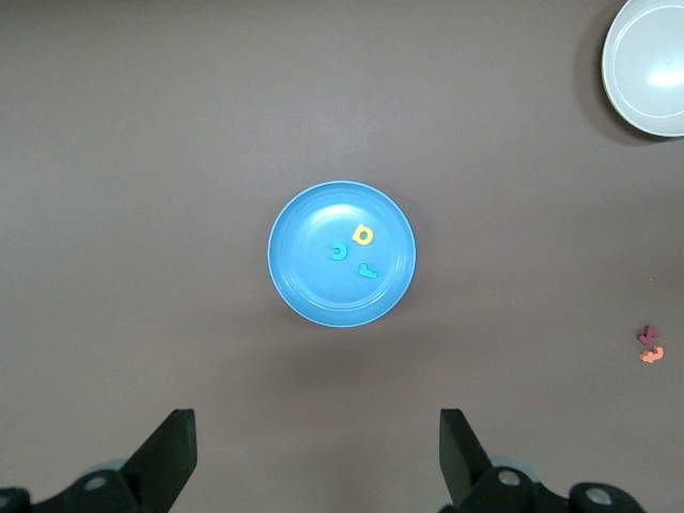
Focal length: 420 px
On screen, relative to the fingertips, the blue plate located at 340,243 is higher.
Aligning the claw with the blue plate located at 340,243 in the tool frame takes 0.003 meters right and 0.051 meters up.
